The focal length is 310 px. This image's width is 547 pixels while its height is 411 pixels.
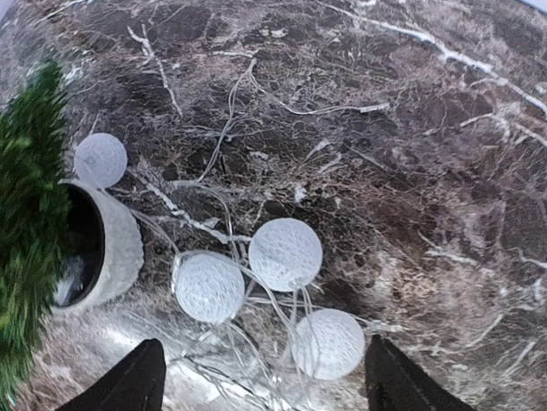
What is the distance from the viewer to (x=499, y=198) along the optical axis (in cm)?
21.6

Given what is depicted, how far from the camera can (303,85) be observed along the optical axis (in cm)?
25.7

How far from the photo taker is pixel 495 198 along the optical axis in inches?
8.54

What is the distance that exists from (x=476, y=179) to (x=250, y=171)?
0.195 m

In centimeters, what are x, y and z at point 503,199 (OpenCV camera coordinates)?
(20.2, -0.5, 21.6)

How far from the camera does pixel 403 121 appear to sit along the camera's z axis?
0.239 meters

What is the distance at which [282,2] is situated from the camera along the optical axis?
27.8 centimetres

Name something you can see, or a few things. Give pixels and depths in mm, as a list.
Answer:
- pot [112,247]: 192 mm

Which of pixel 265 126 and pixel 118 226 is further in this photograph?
pixel 265 126

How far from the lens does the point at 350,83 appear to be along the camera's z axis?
25.1cm

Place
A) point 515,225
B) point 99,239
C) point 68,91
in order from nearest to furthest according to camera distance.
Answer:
1. point 99,239
2. point 515,225
3. point 68,91

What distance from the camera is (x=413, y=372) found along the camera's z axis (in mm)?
71

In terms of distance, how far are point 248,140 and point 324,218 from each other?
9.2 cm

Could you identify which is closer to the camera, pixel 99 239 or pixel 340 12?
pixel 99 239

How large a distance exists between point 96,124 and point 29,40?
294 millimetres

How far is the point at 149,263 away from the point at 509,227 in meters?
0.317

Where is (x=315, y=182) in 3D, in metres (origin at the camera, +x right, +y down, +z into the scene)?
(0.034, -0.018, 0.241)

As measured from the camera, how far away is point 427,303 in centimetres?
21.2
